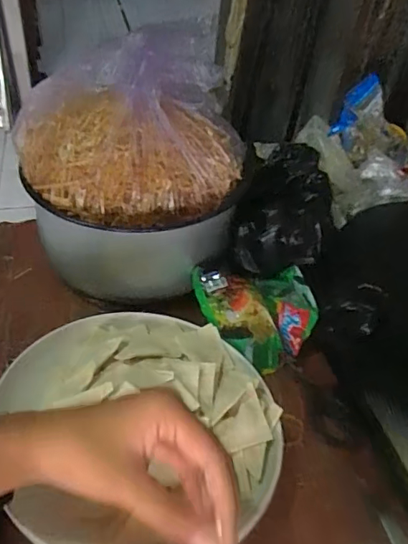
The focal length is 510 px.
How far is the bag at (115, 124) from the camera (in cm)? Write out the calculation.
Edge pixels: (13, 141), (242, 141)
Real span ≈ 21.8 cm
Span in the image = 242 − 13 = 229 px
Distance = focal length × real span / span in the image = 510 × 21.8 / 229 = 48.6 cm
